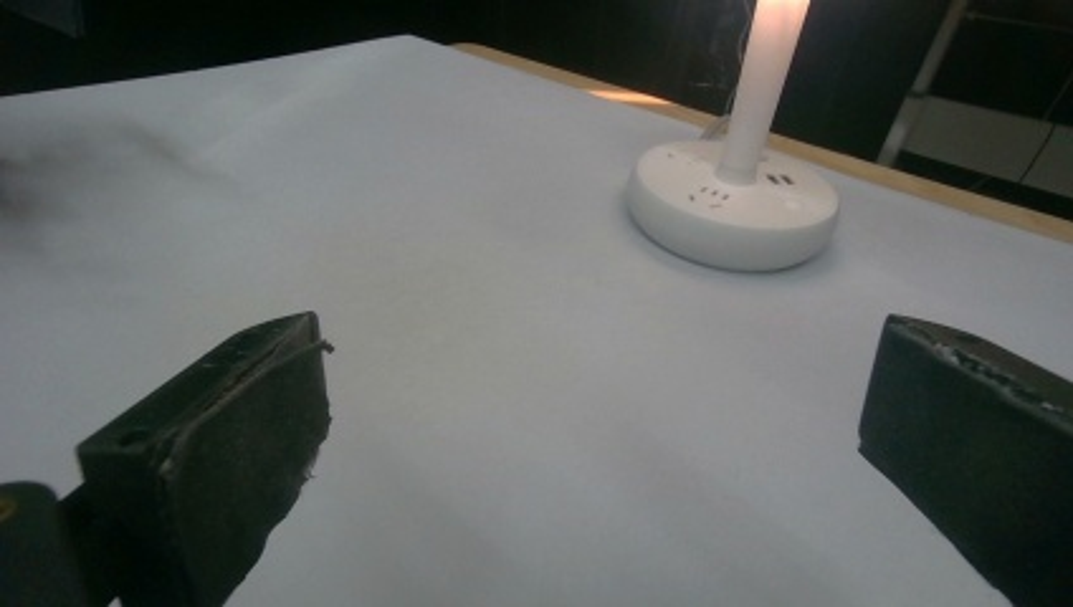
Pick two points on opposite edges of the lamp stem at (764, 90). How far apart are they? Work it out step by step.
True size ≈ 2.2 cm
Opposite edges: (739, 84), (781, 95)
Size in pixels = √((781 − 739)² + (95 − 84)²) = 43 px
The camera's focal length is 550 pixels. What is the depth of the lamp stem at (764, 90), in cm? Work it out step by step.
Distance = focal length × true size ÷ size in pixels = 550 × 2.2 ÷ 43 = 28.1 cm
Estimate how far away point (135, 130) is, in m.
0.399
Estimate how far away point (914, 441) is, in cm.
7.7
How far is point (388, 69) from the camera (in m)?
0.550
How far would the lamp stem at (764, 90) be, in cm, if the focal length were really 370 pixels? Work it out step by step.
Distance = focal length × true size ÷ size in pixels = 370 × 2.2 ÷ 43 = 18.9 cm
